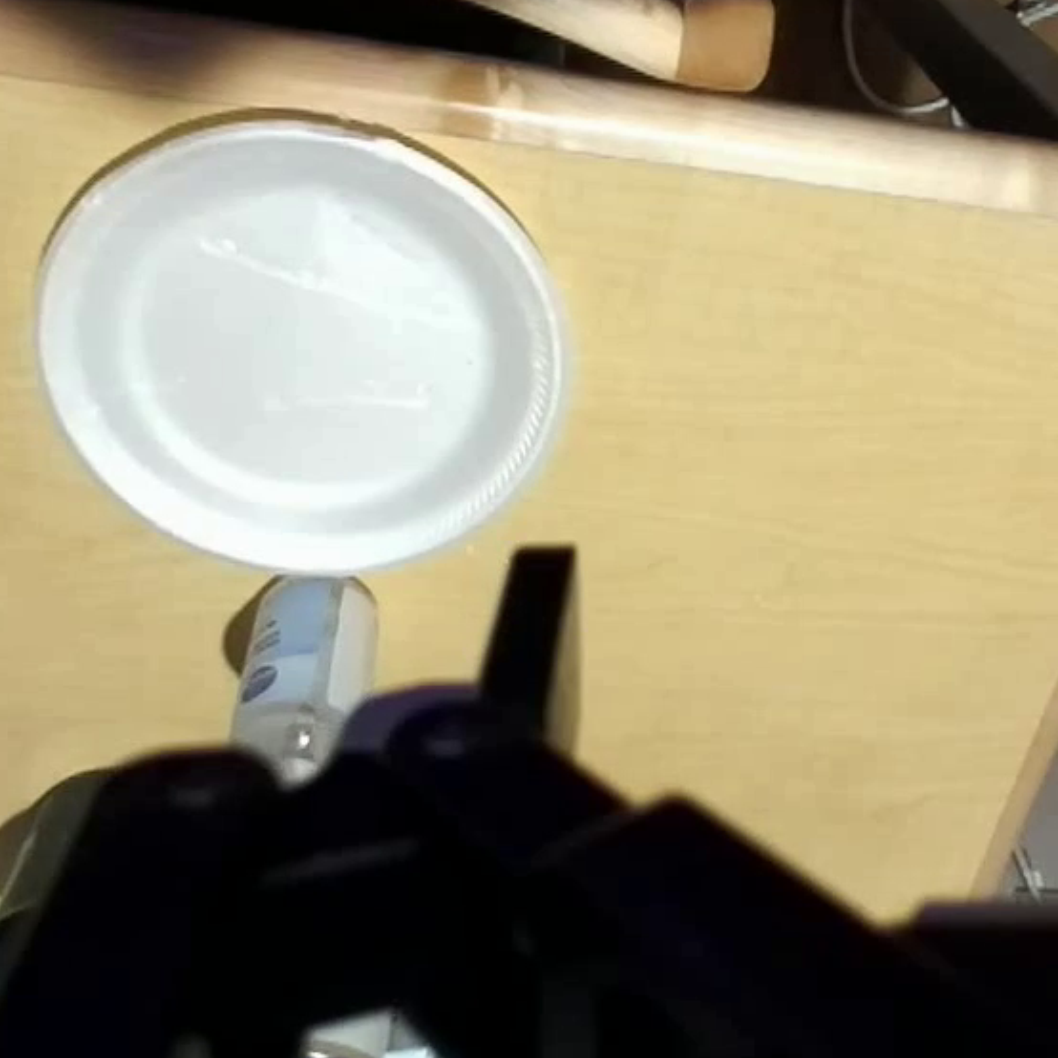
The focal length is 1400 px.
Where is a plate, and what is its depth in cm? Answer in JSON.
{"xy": [298, 340], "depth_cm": 60.9}
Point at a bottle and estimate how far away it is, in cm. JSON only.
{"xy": [304, 665], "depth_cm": 61.6}
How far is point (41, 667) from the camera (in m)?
0.68
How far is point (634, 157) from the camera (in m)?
0.59
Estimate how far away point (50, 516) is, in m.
0.64
